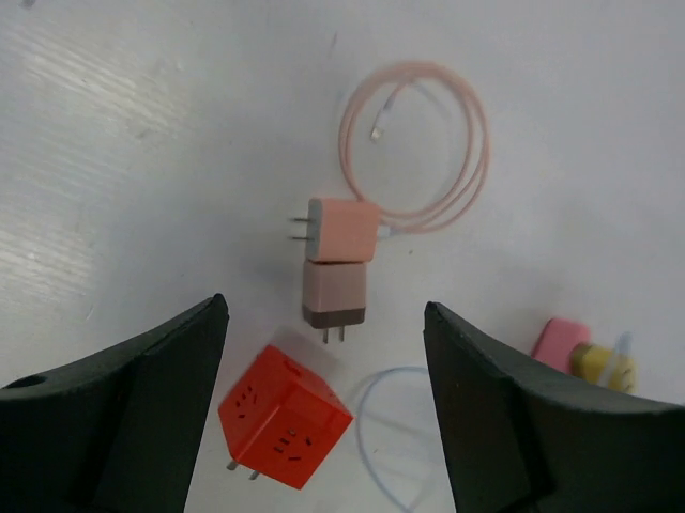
In the camera image, which one lacks the other on its right side: the red cube socket adapter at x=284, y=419 or the pink block at x=562, y=336?

the pink block

For a loop over y counting down from height-1 in top-left-origin pixel coordinates, which is reached first, the red cube socket adapter or the pink block at x=562, y=336?

the red cube socket adapter

If this photo were flipped upside down, would the red cube socket adapter appear below the pink block at x=562, y=336?

no

Would light from a torch held at the pink block at x=562, y=336 have to travel right or left across the picture to reach the red cube socket adapter?

left

